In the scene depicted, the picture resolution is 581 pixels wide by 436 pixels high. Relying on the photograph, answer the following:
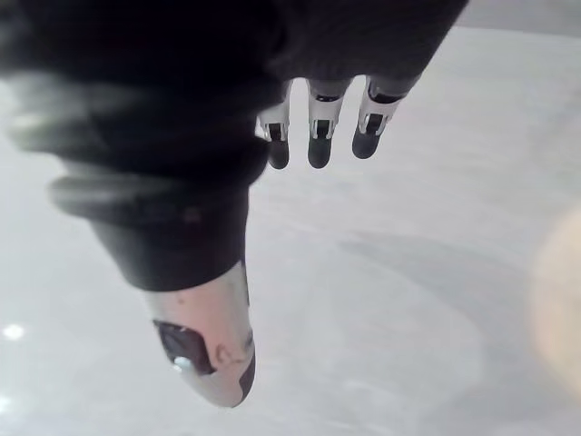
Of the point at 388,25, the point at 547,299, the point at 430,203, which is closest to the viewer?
the point at 388,25

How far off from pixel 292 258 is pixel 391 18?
0.650 ft

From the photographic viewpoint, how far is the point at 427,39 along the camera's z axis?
72 millimetres

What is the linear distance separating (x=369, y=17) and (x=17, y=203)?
337mm

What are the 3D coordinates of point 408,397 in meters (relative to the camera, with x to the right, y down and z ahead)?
(0.084, 0.114, 0.183)

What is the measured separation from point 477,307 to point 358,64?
0.791 ft

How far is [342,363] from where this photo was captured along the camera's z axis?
0.193 metres

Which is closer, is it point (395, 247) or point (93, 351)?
point (93, 351)

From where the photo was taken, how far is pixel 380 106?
0.137 meters

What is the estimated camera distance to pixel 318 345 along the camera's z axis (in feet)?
0.653

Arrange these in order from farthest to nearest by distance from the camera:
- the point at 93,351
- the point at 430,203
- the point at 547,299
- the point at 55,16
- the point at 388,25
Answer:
the point at 430,203 → the point at 547,299 → the point at 93,351 → the point at 388,25 → the point at 55,16

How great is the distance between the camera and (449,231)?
0.944ft

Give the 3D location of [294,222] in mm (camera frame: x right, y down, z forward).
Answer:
(12, -5, 274)

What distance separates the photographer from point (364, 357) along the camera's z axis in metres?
0.197

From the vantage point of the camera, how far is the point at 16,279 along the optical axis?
0.210 metres

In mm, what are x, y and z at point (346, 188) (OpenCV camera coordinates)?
(74, -46, 316)

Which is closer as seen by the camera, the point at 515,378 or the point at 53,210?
the point at 515,378

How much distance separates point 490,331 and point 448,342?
4.0cm

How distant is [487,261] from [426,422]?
0.170 meters

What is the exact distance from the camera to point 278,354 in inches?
7.58

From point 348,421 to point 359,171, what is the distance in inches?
10.34

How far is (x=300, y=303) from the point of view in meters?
0.219

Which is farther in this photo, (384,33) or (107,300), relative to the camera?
(107,300)
